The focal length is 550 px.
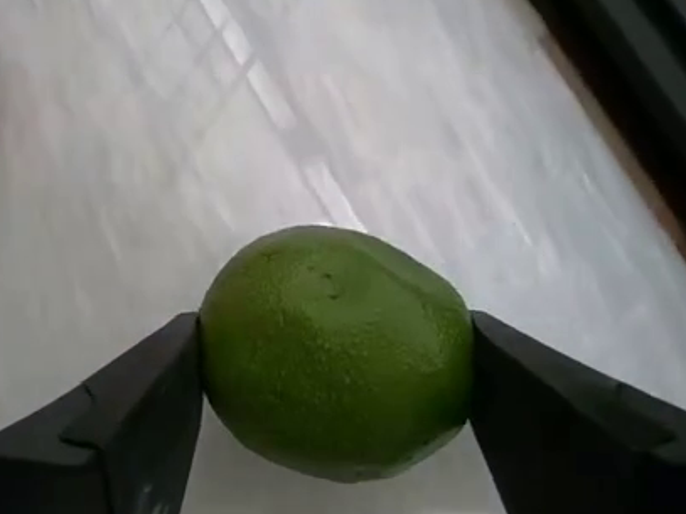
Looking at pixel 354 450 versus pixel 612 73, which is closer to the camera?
pixel 354 450

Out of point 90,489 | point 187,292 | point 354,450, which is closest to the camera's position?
point 90,489

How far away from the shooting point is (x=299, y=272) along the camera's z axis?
94mm

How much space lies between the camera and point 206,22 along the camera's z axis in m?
0.15

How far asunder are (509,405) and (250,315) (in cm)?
4.4

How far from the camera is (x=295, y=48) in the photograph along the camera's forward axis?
148mm

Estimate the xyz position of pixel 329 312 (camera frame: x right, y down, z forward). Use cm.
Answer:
(-0.2, 0.9, 9.1)

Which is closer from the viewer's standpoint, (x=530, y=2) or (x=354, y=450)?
(x=354, y=450)

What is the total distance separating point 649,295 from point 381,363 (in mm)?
85

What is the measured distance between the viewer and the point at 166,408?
0.08m

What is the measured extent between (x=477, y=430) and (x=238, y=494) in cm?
6.2

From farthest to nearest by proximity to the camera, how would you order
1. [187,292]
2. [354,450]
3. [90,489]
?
1. [187,292]
2. [354,450]
3. [90,489]

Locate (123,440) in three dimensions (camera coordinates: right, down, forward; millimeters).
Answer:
(-27, 22, 64)

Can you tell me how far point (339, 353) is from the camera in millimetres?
89

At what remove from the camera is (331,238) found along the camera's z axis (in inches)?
3.98

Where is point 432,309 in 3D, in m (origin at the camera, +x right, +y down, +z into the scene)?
(0.015, 0.009, 0.096)

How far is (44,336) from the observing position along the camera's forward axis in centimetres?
13.4

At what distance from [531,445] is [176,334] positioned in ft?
0.19

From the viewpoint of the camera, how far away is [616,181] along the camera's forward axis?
0.14 m

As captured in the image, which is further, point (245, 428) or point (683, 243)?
point (683, 243)

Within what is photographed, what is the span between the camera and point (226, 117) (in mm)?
145

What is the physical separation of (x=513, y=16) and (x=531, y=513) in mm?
122

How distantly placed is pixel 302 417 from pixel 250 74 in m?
0.10
